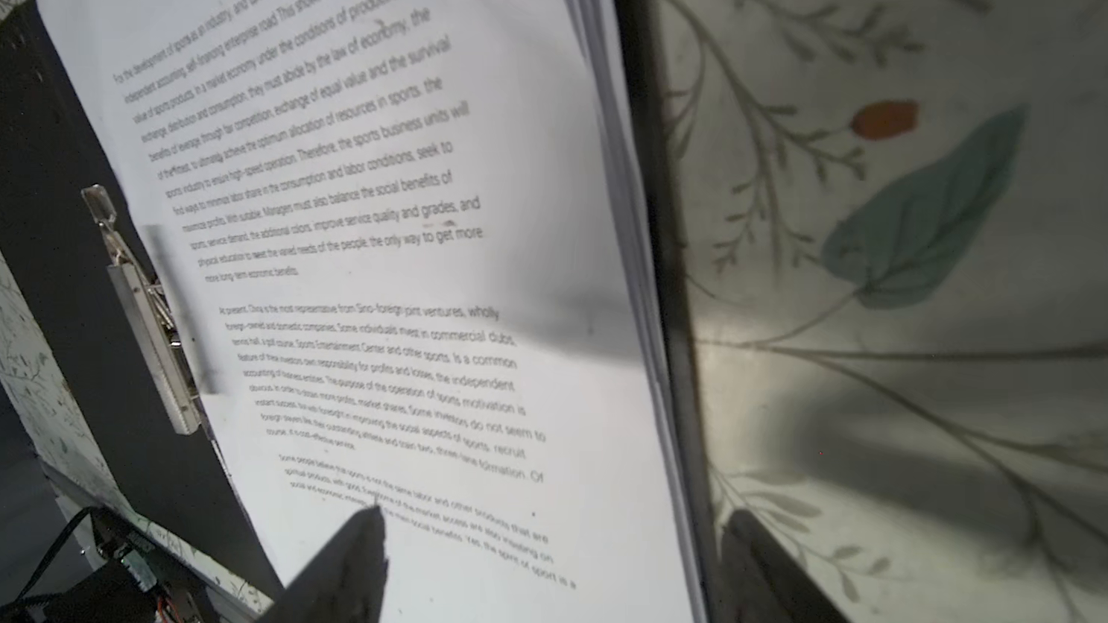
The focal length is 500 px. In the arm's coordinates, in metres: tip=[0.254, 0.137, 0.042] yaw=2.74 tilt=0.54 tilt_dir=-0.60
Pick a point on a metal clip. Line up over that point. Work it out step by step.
Metal clip: at (139, 293)
Going straight down, the gripper lands at: (612, 440)
Gap right in the picture ≈ -0.210 m
Gap up in the picture ≈ -0.010 m (measured parallel to the ground, though from here the point appears above the landing spot)
Picture right, in the arm's axes = (cos(yaw), sin(yaw)) = (cos(2.74), sin(2.74)) = (-0.920, 0.391)
Picture up, in the arm's axes = (-sin(yaw), cos(yaw)) = (-0.391, -0.920)
Move = gap right · picture right + gap up · picture up = -0.210 · (-0.920, 0.391) + (-0.010) · (-0.391, -0.920) = (0.197, -0.073) m
New position = tip + move = (0.254, 0.137) + (0.197, -0.073) = (0.451, 0.064) m
Distance to move = √(0.197² + (-0.073)²) = 0.210 m
Lined up already (within 0.02 m)? 0.210 ≥ 0.02, so no
